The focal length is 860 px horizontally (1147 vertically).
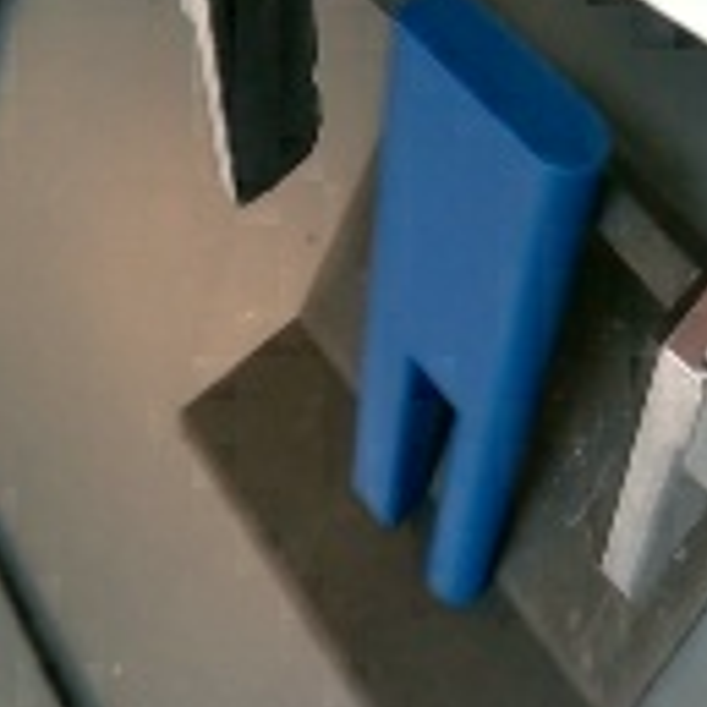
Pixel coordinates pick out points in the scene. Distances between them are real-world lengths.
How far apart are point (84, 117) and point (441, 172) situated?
7.76 inches

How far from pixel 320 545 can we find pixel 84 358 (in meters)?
0.135

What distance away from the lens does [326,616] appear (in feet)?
0.662

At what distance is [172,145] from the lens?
0.283 metres

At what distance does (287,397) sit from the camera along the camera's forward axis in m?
0.231

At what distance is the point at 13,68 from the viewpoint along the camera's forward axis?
331 millimetres

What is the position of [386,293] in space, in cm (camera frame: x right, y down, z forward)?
(0.7, -0.9, 17.4)

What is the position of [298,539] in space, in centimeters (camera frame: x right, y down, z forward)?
(-1.3, 3.5, 21.1)

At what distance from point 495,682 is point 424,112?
0.103m

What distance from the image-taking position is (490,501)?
0.177 meters

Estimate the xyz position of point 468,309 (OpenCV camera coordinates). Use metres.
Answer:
(0.021, -0.006, 0.154)

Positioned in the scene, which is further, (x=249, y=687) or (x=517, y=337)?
(x=249, y=687)

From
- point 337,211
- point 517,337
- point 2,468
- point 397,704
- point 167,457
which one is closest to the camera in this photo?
point 517,337

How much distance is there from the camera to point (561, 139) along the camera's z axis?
0.130 meters

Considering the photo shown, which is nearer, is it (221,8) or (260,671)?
(221,8)

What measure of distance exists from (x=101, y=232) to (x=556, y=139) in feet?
0.687

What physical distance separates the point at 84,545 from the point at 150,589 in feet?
0.116

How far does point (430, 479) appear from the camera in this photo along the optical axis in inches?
8.44

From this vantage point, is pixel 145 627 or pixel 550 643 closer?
pixel 550 643

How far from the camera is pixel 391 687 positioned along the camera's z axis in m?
0.194

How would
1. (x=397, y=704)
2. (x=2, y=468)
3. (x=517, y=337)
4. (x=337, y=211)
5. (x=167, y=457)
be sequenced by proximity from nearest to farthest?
(x=517, y=337) → (x=397, y=704) → (x=337, y=211) → (x=167, y=457) → (x=2, y=468)

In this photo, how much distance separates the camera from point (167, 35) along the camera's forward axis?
28.4cm

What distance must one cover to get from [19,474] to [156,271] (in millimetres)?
96
